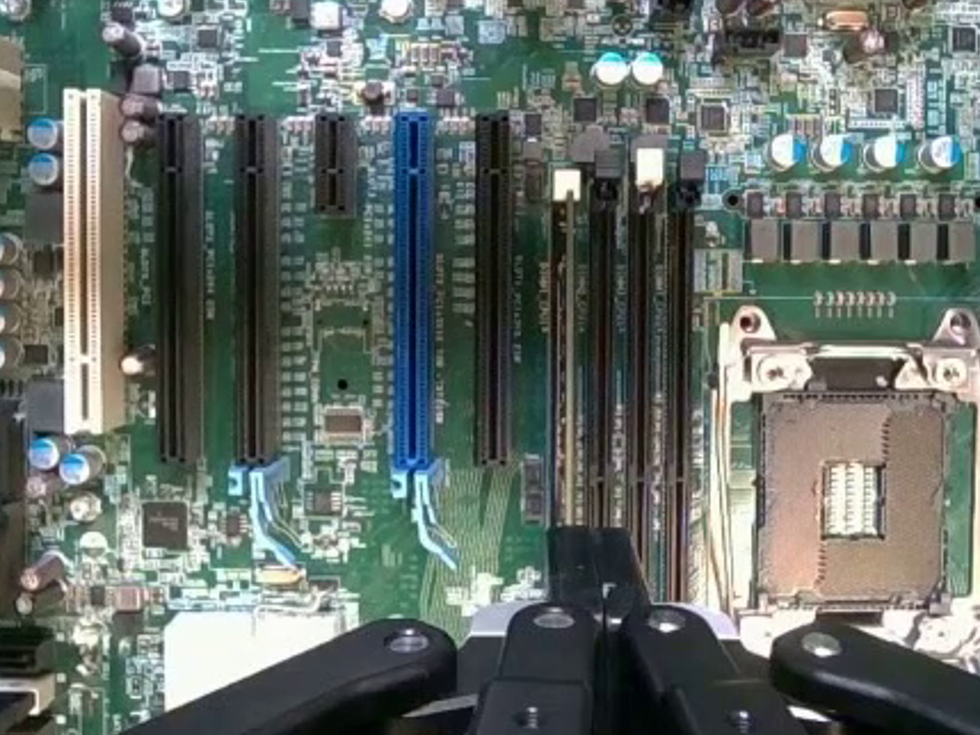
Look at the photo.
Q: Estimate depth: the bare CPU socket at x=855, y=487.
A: 9.4in
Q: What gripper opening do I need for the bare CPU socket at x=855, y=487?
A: 1.9in
